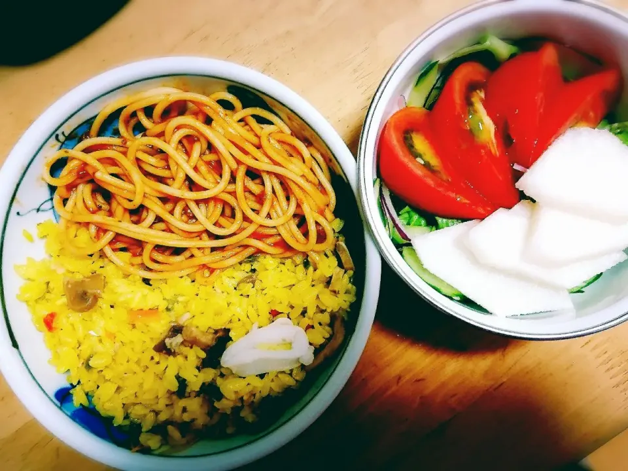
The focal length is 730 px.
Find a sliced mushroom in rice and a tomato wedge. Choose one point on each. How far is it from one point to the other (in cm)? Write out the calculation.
Sliced mushroom in rice: at (331, 343), depth ≈ 35.4 cm
Tomato wedge: at (473, 135), depth ≈ 30.0 cm
Gap across the image ≈ 11.0 cm
Depth gap = 35.4 − 30.0 = 5.4 cm
Straight-line distance = √(gap across the image² + depth gap²) = √(11.0² + 5.4²) = 12.3 cm
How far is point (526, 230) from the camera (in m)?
0.297
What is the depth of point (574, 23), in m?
0.291
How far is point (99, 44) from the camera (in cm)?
37.4
